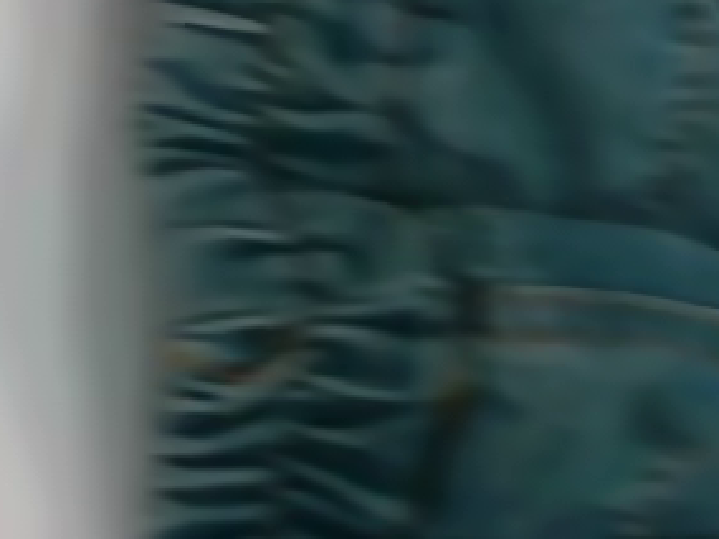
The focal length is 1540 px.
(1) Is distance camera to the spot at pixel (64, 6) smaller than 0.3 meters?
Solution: yes
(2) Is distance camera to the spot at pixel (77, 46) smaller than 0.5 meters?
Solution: yes
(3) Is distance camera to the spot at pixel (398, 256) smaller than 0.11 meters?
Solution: no
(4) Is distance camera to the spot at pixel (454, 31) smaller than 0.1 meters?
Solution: no
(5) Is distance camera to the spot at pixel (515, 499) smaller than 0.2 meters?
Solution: no
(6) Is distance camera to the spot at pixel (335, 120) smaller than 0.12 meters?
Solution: no
